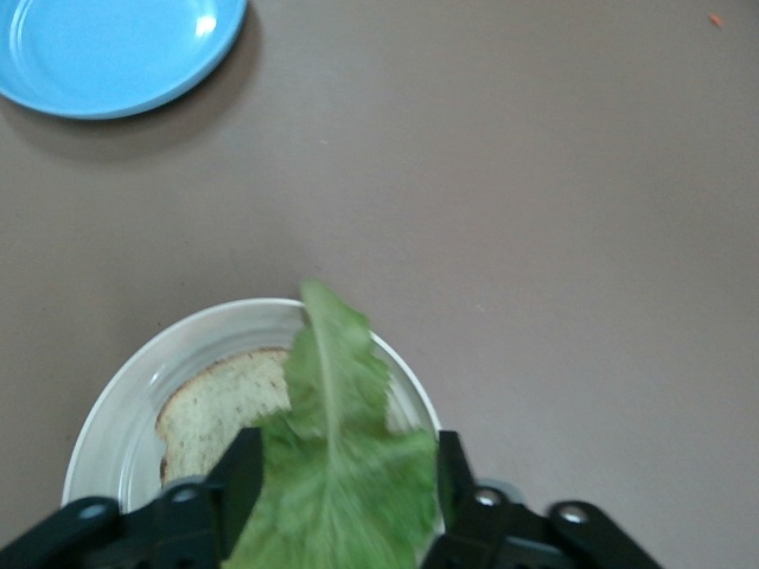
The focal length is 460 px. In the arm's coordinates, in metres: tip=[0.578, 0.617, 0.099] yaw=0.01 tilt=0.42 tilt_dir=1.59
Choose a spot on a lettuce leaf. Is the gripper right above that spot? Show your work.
Lettuce leaf: at (346, 503)
Where the gripper would land: (361, 446)
Gap right in the picture ≈ -0.007 m
Gap up in the picture ≈ -0.027 m
Picture right, in the arm's axes = (cos(yaw), sin(yaw)) = (cos(0.01), sin(0.01)) = (1.000, 0.010)
Picture up, in the arm's axes = (-sin(yaw), cos(yaw)) = (-0.010, 1.000)
Move = gap right × picture right + gap up × picture up = -0.007 × (1.000, 0.010) + (-0.027) × (-0.010, 1.000) = (-0.007, -0.027) m
New position = tip + move = (0.578, 0.617) + (-0.007, -0.027) = (0.571, 0.590) m
Distance to move = √((-0.007)² + (-0.027)²) = 0.028 m
Lined up (within 0.02 m)? 0.028 ≥ 0.02, so no
